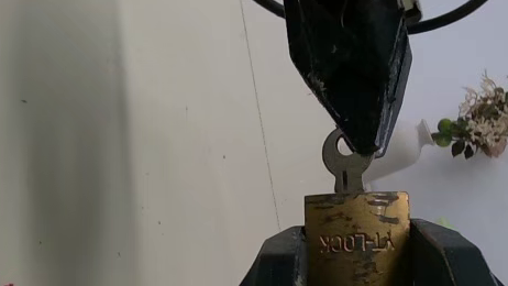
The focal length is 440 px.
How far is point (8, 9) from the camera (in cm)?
19.8
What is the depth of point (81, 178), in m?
0.202
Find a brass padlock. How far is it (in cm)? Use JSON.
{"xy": [357, 243], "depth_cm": 9.7}
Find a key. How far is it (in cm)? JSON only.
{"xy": [345, 166], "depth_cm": 10.7}
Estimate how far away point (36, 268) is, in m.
0.165
